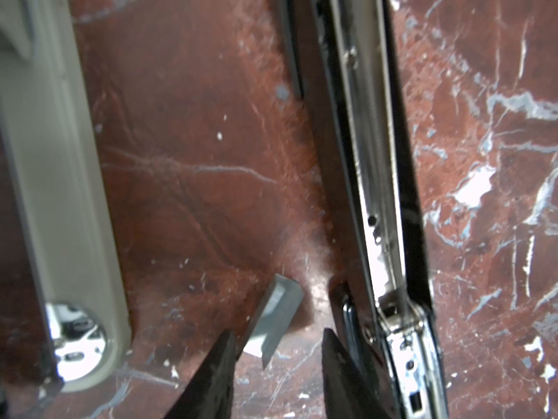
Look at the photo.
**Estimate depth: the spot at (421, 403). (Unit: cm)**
9.0 cm

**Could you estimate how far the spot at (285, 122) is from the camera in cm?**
8.8 cm

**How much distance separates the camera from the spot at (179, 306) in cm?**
9.4 cm

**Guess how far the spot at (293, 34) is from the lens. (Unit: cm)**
7.9 cm

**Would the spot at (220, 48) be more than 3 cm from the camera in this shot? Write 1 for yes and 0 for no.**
1

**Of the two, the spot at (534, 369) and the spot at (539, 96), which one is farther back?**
the spot at (534, 369)

